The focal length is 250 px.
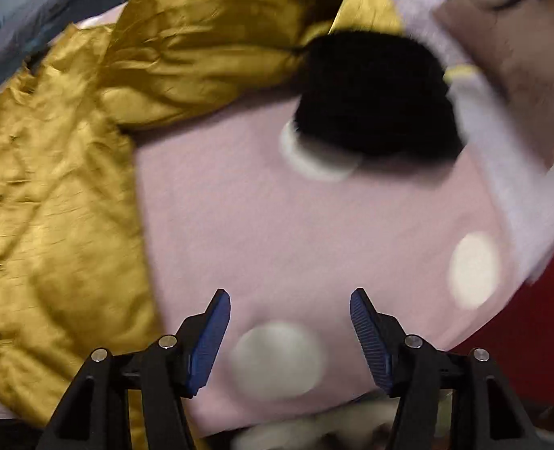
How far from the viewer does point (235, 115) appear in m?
0.25

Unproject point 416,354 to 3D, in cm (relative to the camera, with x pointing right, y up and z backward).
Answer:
(4.6, -4.3, -6.4)

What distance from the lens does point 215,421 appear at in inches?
7.94

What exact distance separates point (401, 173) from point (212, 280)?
0.709 feet

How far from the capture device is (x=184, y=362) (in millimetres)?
70

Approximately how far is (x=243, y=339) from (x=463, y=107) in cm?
37.6

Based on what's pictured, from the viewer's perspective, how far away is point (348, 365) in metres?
0.21

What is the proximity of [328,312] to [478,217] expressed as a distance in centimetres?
20.2

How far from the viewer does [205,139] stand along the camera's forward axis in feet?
0.80

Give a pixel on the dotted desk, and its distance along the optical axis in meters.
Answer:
(297, 234), 0.227 meters

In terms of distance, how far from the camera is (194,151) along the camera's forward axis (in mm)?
241

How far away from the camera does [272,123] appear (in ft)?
0.81

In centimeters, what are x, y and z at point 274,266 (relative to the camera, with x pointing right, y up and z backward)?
(-0.2, -3.7, -22.2)

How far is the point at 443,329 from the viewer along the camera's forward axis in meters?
0.20

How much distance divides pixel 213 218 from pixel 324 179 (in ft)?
0.37
